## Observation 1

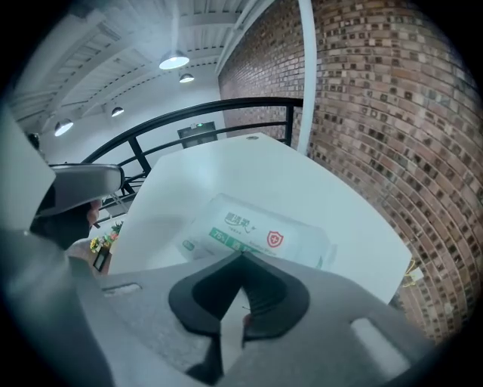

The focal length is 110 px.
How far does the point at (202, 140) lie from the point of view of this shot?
552 centimetres
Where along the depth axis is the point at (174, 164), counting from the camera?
43 centimetres
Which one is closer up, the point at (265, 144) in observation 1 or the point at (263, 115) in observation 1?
The point at (265, 144) in observation 1
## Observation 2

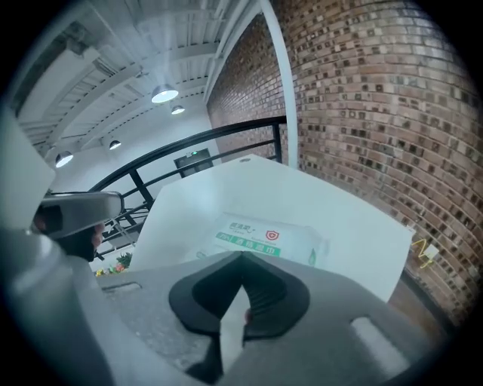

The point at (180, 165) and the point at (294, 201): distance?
644 centimetres
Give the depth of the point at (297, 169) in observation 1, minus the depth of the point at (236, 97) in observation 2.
-150 centimetres
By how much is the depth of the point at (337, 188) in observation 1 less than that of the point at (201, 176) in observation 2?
33 centimetres
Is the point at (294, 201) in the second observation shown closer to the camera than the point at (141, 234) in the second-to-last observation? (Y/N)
N
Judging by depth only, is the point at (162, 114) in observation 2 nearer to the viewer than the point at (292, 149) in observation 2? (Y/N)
N
